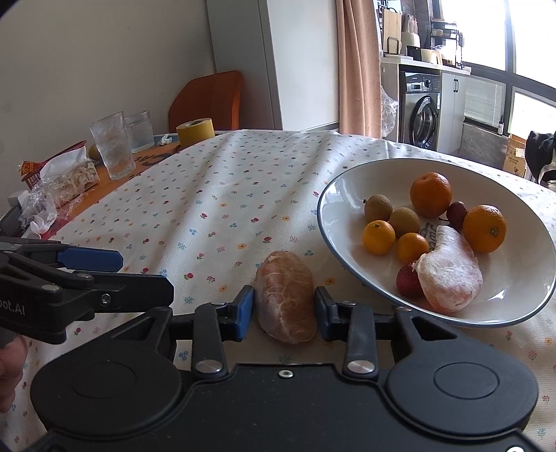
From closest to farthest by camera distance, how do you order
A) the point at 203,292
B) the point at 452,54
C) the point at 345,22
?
the point at 203,292 < the point at 345,22 < the point at 452,54

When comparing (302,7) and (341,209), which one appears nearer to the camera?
(341,209)

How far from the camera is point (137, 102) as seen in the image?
1007mm

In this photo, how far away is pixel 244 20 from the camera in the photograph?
2.631 feet

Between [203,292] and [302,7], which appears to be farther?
[302,7]

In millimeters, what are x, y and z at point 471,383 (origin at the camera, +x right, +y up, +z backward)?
(44, -36, -41)

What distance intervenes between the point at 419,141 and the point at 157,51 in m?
1.719

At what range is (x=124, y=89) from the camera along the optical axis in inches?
36.73

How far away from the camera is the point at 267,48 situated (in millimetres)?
799

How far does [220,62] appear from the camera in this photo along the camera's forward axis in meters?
1.085

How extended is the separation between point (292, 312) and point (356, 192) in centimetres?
14.6

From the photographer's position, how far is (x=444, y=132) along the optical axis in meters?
1.774

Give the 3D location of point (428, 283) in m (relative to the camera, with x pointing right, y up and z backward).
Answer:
(0.076, -0.029, -0.121)

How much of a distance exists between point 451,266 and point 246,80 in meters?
1.115

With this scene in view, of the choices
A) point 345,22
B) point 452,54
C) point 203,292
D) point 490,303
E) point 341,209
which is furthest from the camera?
point 452,54

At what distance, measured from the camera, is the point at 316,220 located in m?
0.241

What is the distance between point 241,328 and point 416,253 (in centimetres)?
12.9

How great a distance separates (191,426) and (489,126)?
2.879 m

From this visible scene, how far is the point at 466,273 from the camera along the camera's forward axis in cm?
13.1

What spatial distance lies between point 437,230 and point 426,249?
2.9cm

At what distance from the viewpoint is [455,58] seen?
164.5 cm

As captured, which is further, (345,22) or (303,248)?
(345,22)

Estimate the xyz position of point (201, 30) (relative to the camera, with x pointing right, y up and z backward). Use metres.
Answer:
(-0.441, 1.035, -1.004)
